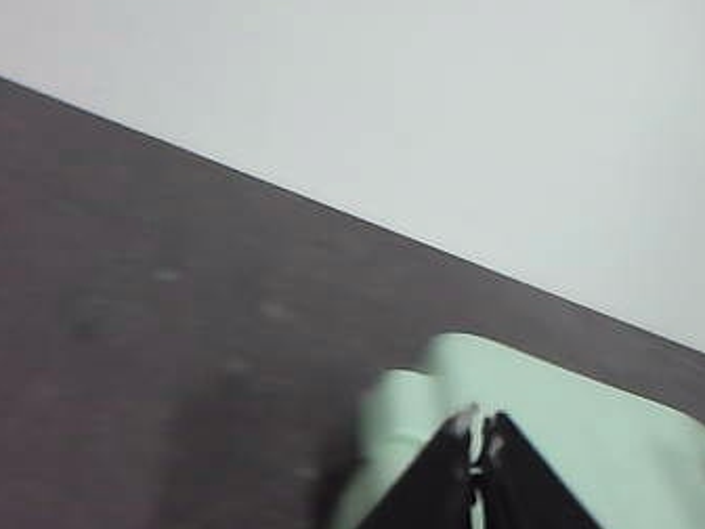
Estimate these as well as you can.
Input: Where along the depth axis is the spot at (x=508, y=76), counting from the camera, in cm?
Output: Approximately 72.4 cm.
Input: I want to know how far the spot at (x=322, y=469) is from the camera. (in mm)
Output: Close to 466 mm.
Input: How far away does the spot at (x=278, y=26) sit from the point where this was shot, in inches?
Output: 27.7 in.
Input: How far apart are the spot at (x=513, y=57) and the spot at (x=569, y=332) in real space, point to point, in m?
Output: About 0.221 m, straight-line.
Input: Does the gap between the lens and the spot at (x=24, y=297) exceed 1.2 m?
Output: no
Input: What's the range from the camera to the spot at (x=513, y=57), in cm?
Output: Its depth is about 71.7 cm.
